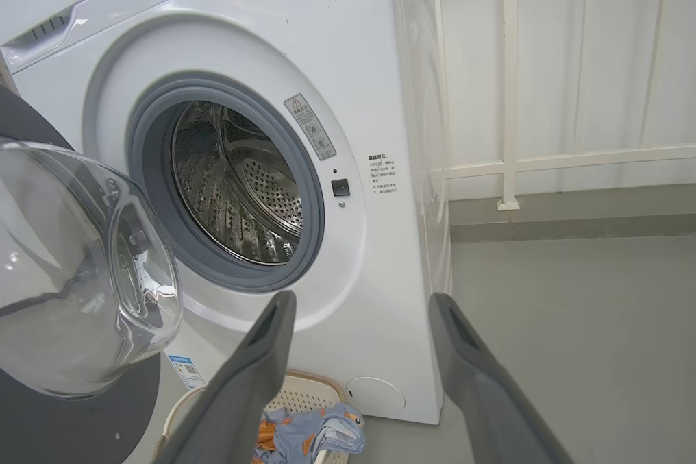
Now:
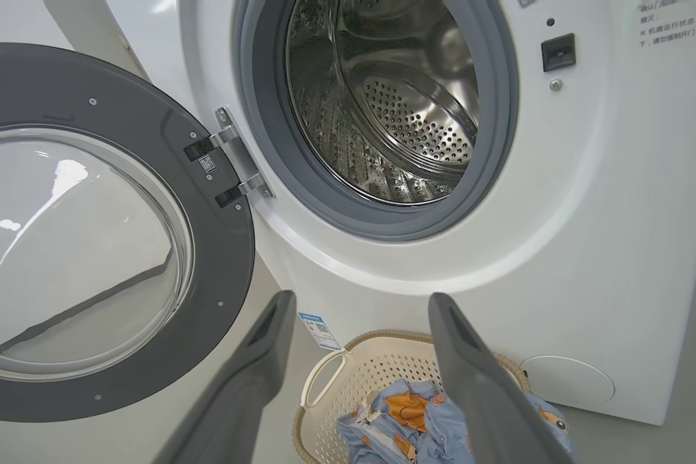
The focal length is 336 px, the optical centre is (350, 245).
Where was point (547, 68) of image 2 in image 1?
[335, 195]
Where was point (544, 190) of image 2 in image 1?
[344, 263]
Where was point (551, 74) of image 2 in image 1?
[338, 198]
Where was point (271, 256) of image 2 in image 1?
hidden
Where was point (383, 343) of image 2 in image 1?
hidden
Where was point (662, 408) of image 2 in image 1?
[436, 412]
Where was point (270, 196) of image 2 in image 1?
[151, 248]
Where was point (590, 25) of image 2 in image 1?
[353, 176]
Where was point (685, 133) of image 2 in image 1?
[401, 239]
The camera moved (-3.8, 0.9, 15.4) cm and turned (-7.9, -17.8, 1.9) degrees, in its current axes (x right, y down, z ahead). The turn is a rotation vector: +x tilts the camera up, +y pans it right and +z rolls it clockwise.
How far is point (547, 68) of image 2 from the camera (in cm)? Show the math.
In image 1: (335, 195)
Lens distortion: small
With the camera's turn undone = (335, 195) rotated by (7.9, 17.8, -1.9) degrees = (440, 142)
Shift in x = 440 - 547 = -107 px
Pixels from centre = 440 - 350 = 90 px
Depth = (focal length · move right - pixels from centre · move ahead) / shift = (336 · (-3.8) - 90 · 15.4) / (-107) = (-1276.8 - 1386) / (-107) = -2662.8 / (-107) = 24.9 cm
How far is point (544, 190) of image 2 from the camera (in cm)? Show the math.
In image 1: (344, 263)
Lens distortion: small
With the camera's turn undone = (344, 263) rotated by (7.9, 17.8, -1.9) degrees = (451, 214)
Shift in x = 451 - 544 = -93 px
Pixels from centre = 451 - 350 = 101 px
Depth = (focal length · move right - pixels from centre · move ahead) / shift = (336 · (-3.8) - 101 · 15.4) / (-93) = (-1276.8 - 1555.4) / (-93) = -2832.2 / (-93) = 30.5 cm
